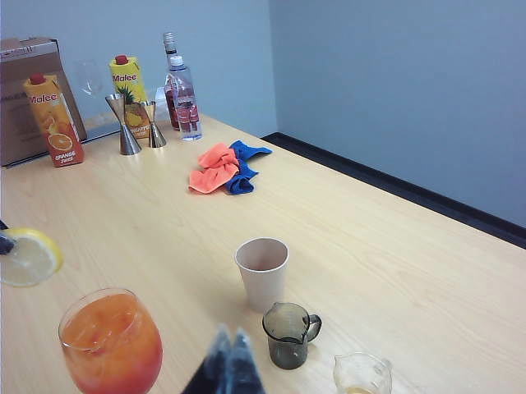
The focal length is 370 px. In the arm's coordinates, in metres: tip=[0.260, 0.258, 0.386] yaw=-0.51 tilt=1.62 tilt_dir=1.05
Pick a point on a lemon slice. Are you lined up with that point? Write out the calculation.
Lemon slice: at (34, 260)
Where the gripper would land if lowered vertically: below the image
Error right in the image ≈ -0.176 m
Error up in the image ≈ 0.158 m
Image right, in the arm's axes = (cos(yaw), sin(yaw)) = (cos(-0.51), sin(-0.51)) = (0.873, -0.488)
Image up, in the arm's axes = (-sin(yaw), cos(yaw)) = (0.488, 0.873)
Move = error right · image right + error up · image up = -0.176 · (0.873, -0.488) + 0.158 · (0.488, 0.873) = (-0.077, 0.224) m
New position = tip + move = (0.260, 0.258) + (-0.077, 0.224) = (0.183, 0.482) m
Distance to move = √((-0.077)² + 0.224²) = 0.237 m
Lined up (within 0.02 m)? 0.237 ≥ 0.02, so no
